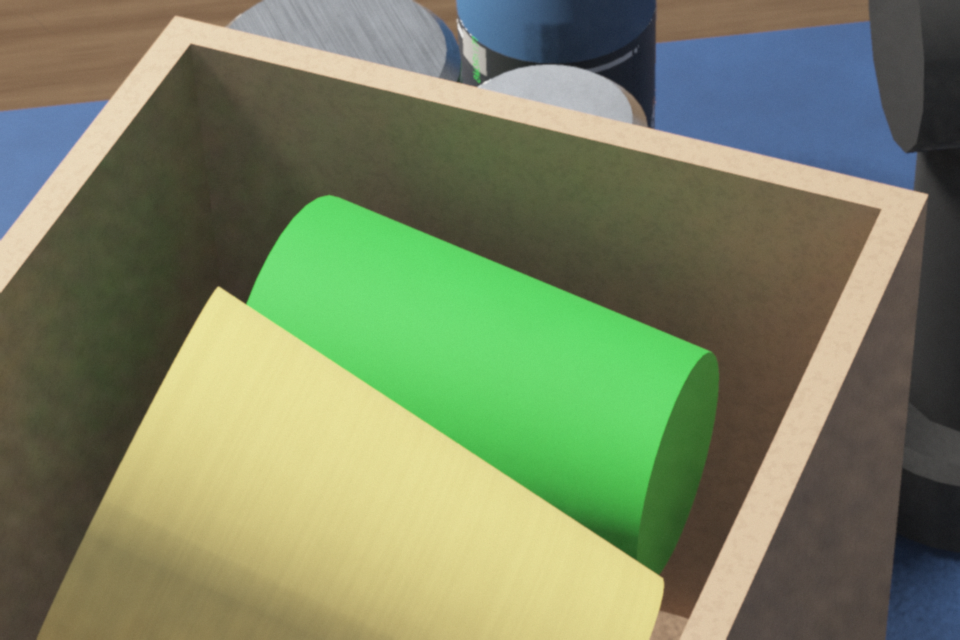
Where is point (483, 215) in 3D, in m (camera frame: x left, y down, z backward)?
(-0.001, -0.027, -0.756)

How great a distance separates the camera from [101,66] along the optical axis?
4.538ft

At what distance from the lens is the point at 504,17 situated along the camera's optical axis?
34.18 inches

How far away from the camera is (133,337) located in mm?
768

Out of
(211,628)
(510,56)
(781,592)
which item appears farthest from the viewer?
(510,56)

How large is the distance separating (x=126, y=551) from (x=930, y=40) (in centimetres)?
25.7

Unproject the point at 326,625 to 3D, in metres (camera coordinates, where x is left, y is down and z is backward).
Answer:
(0.031, 0.061, -0.595)

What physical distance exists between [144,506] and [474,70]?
1.090 ft

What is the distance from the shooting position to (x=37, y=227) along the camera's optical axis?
27.82 inches

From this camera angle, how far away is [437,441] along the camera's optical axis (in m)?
0.62

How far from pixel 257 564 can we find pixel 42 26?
31.82 inches

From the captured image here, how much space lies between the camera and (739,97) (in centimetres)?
100.0

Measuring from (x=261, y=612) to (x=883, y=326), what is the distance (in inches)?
7.03

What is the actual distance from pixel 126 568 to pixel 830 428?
0.17m

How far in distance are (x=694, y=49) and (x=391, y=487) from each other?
445mm

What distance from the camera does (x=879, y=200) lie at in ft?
2.31

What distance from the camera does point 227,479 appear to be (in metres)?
0.59

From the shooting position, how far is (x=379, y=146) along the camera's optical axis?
2.474 ft

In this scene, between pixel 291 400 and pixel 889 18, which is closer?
pixel 291 400

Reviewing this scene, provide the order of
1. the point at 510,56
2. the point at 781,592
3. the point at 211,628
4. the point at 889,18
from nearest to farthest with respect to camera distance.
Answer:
the point at 211,628
the point at 781,592
the point at 889,18
the point at 510,56

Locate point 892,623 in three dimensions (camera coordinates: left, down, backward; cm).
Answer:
(-11.5, 8.5, -83.1)

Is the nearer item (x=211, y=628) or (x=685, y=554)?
(x=211, y=628)
